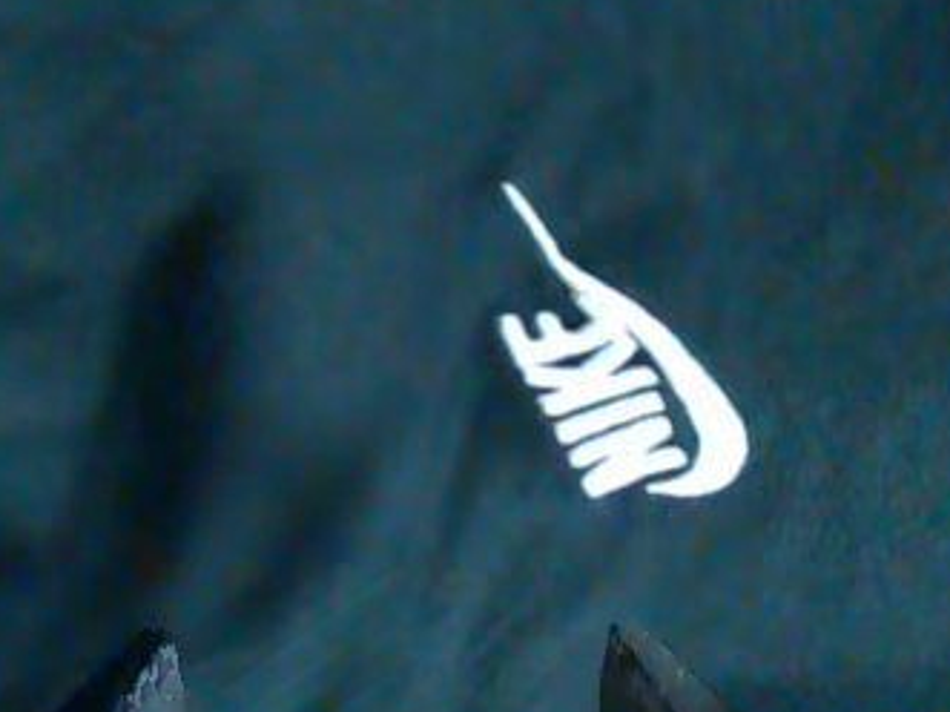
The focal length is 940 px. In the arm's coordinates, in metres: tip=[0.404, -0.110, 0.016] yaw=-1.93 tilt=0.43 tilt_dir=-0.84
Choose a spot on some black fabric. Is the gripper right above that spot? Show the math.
Black fabric: at (10, 130)
Spot straight below the gripper: (352, 597)
Offset right in the picture ≈ -0.039 m
Offset up in the picture ≈ 0.056 m
Picture right, in the arm's axes = (cos(yaw), sin(yaw)) = (cos(-1.93), sin(-1.93)) = (-0.352, -0.936)
Picture up, in the arm's axes = (-sin(yaw), cos(yaw)) = (0.936, -0.352)
Move = offset right × picture right + offset up × picture up = -0.039 × (-0.352, -0.936) + 0.056 × (0.936, -0.352) = (0.066, 0.017) m
Goal = tip + move = (0.404, -0.110) + (0.066, 0.017) = (0.470, -0.093) m
Length of the move = √(0.066² + 0.017²) = 0.068 m
Lined up (within 0.02 m)? 0.068 ≥ 0.02, so no
